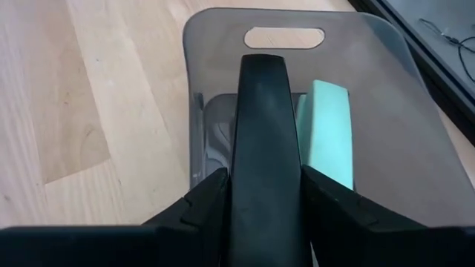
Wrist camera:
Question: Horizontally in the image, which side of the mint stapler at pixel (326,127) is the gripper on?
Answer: left

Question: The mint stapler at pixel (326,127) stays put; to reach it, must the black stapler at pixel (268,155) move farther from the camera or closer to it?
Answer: farther

